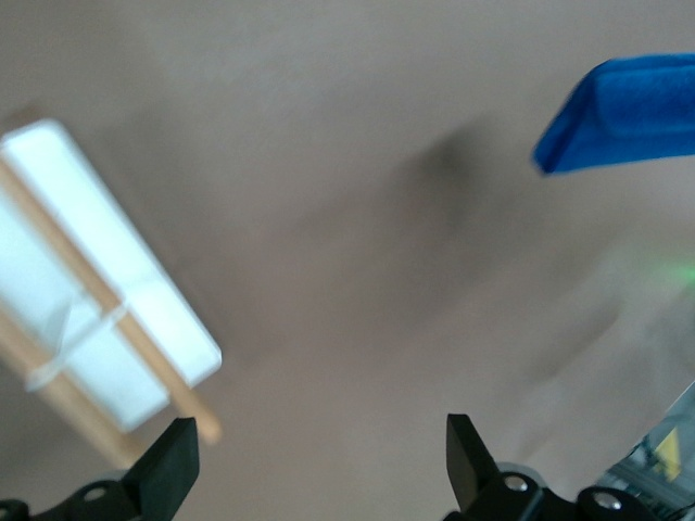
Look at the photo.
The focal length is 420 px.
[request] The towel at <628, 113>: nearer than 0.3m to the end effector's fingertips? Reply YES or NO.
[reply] NO
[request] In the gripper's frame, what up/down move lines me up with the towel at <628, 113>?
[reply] 0.175m up
